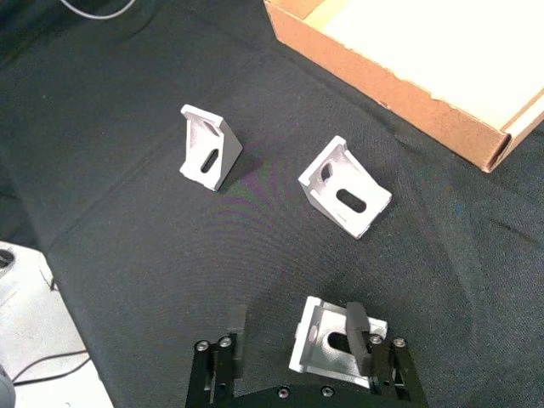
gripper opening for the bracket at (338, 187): 3.7 centimetres
